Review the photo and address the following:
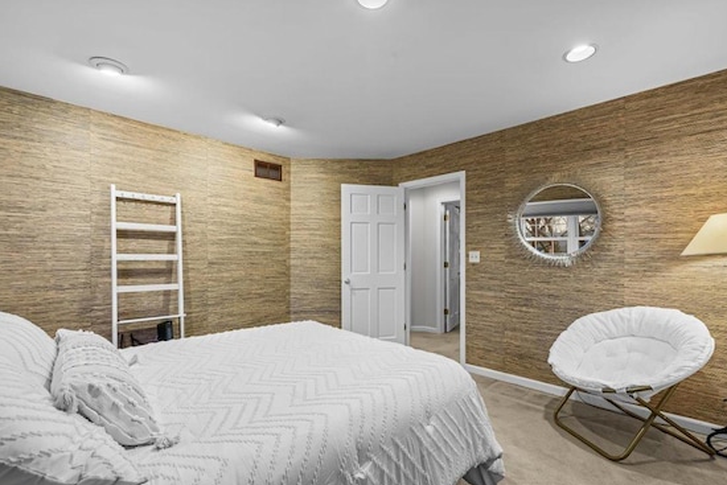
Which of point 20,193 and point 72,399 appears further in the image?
point 20,193

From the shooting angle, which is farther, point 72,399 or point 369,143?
point 369,143

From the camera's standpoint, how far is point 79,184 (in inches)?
113

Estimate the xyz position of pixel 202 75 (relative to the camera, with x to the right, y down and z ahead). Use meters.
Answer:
(-1.09, -1.13, 2.44)

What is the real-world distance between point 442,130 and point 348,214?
1410 mm

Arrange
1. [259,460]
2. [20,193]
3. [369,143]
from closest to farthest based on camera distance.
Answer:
[259,460] < [20,193] < [369,143]

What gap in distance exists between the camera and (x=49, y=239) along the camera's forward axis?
106 inches

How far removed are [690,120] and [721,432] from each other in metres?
2.03

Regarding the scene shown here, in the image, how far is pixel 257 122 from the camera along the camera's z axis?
3.24 metres

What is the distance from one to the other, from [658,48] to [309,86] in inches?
86.2

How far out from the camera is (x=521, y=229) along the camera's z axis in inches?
128

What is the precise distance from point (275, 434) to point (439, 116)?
283 centimetres

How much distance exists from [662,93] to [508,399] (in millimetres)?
2594

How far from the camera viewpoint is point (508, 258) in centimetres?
334

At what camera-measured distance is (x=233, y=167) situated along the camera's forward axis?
383cm

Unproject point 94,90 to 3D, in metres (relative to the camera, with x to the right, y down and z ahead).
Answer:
(-1.96, -1.11, 2.63)

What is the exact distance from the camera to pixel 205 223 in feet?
11.8

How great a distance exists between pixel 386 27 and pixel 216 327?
3.12 m

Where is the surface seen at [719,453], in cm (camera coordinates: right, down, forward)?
(212, 126, 199)

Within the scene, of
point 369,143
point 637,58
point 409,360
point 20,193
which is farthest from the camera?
point 369,143

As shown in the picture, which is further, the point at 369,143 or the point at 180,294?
the point at 369,143

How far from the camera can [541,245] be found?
313 cm

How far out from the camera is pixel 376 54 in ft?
7.07
